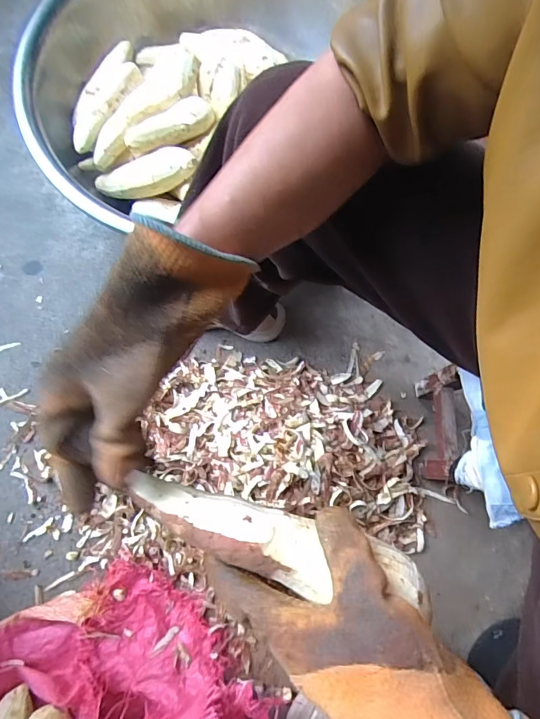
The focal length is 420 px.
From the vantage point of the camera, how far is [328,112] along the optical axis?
9.95 inches

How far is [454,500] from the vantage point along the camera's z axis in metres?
0.73

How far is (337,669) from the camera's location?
0.22 m

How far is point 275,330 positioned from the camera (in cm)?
75.8

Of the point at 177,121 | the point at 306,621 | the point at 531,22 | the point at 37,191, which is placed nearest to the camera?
the point at 531,22

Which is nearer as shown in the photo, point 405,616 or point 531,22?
point 531,22

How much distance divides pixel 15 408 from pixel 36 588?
0.31 m

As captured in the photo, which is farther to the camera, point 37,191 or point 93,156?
point 37,191

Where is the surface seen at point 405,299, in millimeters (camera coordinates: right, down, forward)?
(137, -61, 419)

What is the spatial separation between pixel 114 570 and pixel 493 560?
63.6 cm

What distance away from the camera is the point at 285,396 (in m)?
0.72

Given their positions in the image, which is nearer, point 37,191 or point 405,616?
point 405,616

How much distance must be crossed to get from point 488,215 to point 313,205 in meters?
0.11

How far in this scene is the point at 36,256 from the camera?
82.5 centimetres

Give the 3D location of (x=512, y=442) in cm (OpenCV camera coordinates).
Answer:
(13.9, 4.8, 23.9)

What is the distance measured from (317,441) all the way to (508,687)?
1.205ft

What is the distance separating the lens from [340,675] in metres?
0.22

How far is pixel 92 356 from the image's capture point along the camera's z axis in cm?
24.9

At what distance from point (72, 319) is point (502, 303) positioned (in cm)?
76.2

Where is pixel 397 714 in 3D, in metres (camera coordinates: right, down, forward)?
(0.064, 0.179, 0.209)

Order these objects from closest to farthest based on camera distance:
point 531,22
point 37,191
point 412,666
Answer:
point 531,22 → point 412,666 → point 37,191

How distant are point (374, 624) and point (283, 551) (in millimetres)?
69

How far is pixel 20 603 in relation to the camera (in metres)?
0.69
